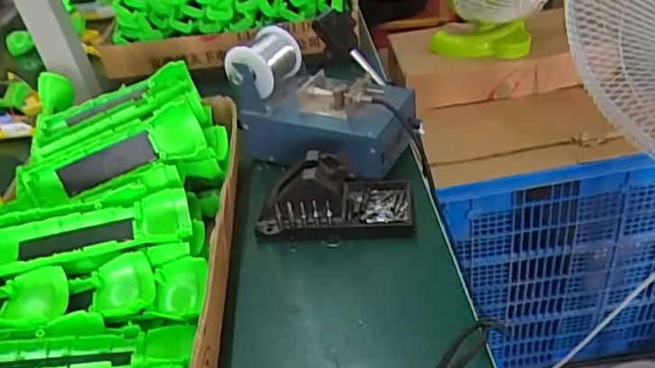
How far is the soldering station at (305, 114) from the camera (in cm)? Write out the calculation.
Edge pixels: (225, 56), (408, 144)
Physical size ~ 24.2 cm
Size in the image = sqrt((408 - 225)**2 + (144 - 56)**2) = 203 px
Focal length ~ 540 px
Depth = focal length * physical size / size in the image = 540 * 24.2 / 203 = 64.4 cm
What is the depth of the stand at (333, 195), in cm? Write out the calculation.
Edge pixels: (259, 215), (414, 215)
Physical size ~ 15.9 cm
Size in the image = 414 - 259 = 155 px
Depth = focal length * physical size / size in the image = 540 * 15.9 / 155 = 55.4 cm
